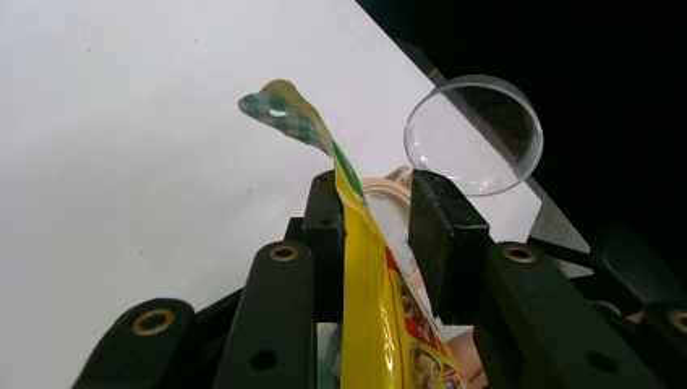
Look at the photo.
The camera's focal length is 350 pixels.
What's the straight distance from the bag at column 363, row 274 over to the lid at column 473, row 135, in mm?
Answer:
Best guess: 169 mm.
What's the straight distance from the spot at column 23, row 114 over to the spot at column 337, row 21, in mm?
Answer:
Best guess: 315 mm.
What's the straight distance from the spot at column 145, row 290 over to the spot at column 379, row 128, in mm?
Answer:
Best guess: 268 mm.
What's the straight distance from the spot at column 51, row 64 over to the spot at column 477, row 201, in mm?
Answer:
Best guess: 418 mm.
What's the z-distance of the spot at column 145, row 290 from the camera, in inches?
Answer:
The camera is 9.2 in from the spot at column 145, row 290.
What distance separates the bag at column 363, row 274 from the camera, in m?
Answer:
Depth: 0.081 m.
